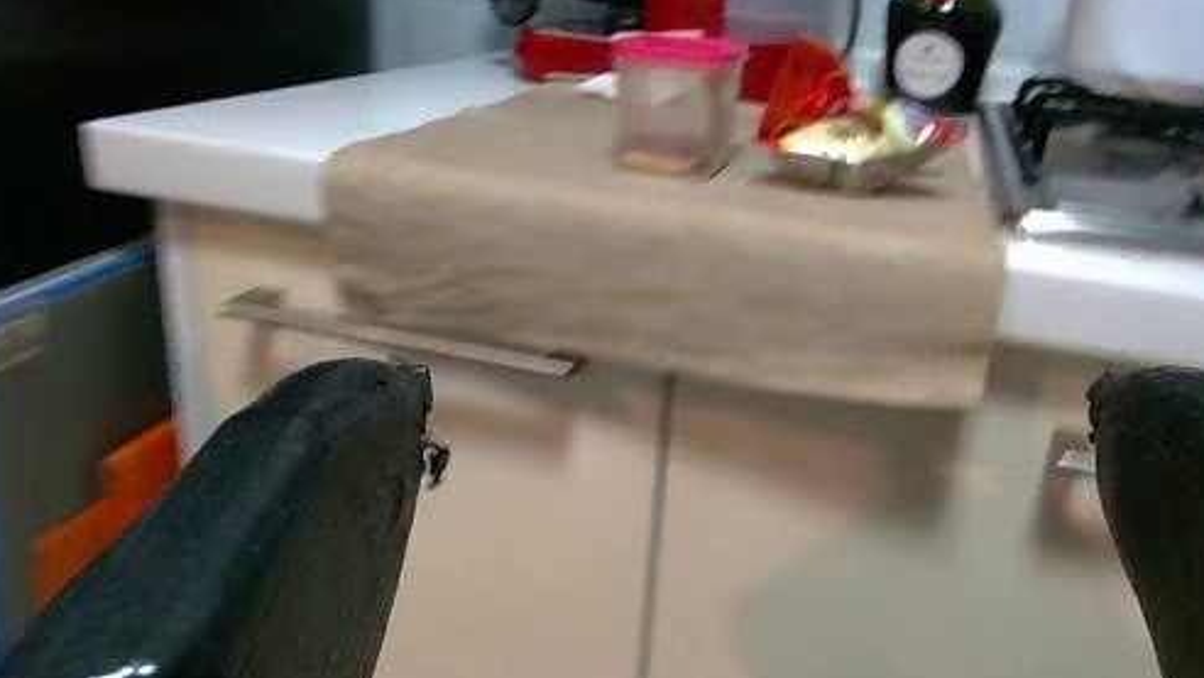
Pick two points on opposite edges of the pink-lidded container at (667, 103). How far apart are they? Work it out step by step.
Real span: about 5.9 cm
Edges: (620, 100), (733, 109)
Apparent span = sqrt((733 - 620)^2 + (109 - 100)^2) = 113 px
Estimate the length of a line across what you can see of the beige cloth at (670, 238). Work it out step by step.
Real span: about 32.6 cm
Edges: (325, 189), (999, 286)
Apparent span = sqrt((999 - 325)^2 + (286 - 189)^2) = 681 px
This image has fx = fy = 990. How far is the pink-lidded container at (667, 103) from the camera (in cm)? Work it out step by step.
Distance = focal length * real span / apparent span = 990 * 5.9 / 113 = 51.7 cm
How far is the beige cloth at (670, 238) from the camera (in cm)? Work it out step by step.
Distance = focal length * real span / apparent span = 990 * 32.6 / 681 = 47.4 cm
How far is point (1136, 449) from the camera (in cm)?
9.3
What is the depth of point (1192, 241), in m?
0.44
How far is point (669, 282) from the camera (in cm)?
45.5
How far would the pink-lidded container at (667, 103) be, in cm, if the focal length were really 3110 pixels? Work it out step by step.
Distance = focal length * real span / apparent span = 3110 * 5.9 / 113 = 162.4 cm
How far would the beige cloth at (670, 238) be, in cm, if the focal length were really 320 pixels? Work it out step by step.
Distance = focal length * real span / apparent span = 320 * 32.6 / 681 = 15.3 cm
